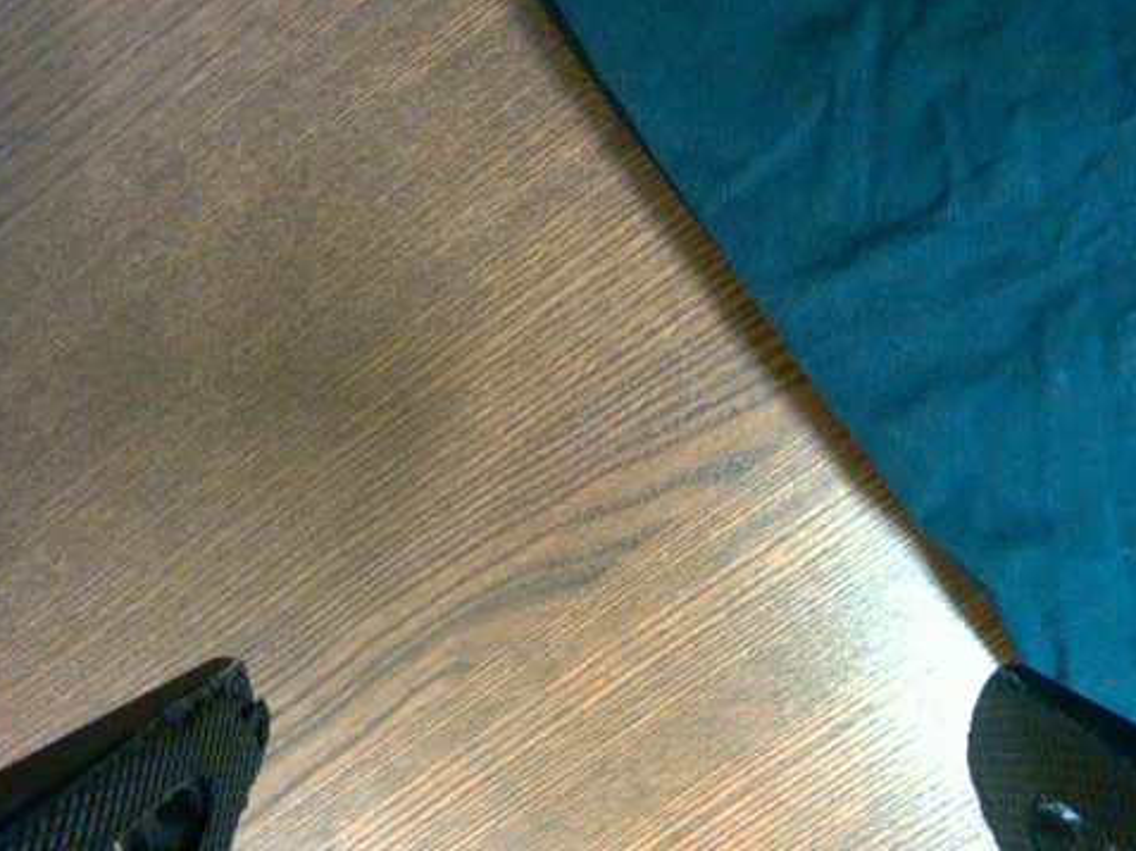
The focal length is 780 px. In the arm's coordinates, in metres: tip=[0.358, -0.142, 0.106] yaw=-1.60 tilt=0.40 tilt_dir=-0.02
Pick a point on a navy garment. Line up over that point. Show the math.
Navy garment: pixel (1032, 191)
Spot straight below the gripper: (618, 534)
Offset right in the image ≈ 0.101 m
Offset up in the image ≈ 0.087 m
Image right, in the arm's axes = (cos(yaw), sin(yaw)) = (cos(-1.60), sin(-1.60)) = (-0.029, -1.000)
Image up, in the arm's axes = (-sin(yaw), cos(yaw)) = (1.000, -0.029)
Move = offset right × image right + offset up × image up = 0.101 × (-0.029, -1.000) + 0.087 × (1.000, -0.029) = (0.084, -0.104) m
Target = tip + move = (0.358, -0.142) + (0.084, -0.104) = (0.442, -0.246) m
Length of the move = √(0.084² + (-0.104)²) = 0.134 m
Lined up before the move (within 0.02 m)? 0.134 ≥ 0.02, so no
